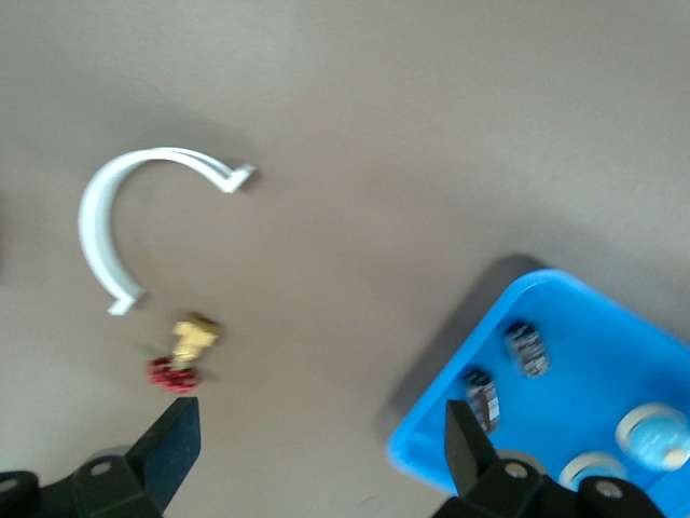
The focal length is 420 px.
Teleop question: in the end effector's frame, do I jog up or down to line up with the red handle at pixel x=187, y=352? down
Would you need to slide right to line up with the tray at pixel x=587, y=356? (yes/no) yes
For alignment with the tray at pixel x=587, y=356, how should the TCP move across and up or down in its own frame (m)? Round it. 0.25 m right, 0.05 m down
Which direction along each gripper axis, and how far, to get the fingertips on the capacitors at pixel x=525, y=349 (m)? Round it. 0.18 m right, 0.04 m down, 0.23 m forward
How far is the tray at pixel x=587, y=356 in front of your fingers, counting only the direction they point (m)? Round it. 0.25 m
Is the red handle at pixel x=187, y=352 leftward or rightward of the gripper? left
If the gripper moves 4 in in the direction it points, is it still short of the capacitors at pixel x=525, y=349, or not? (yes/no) yes
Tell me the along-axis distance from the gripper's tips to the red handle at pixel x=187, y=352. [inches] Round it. 10 in
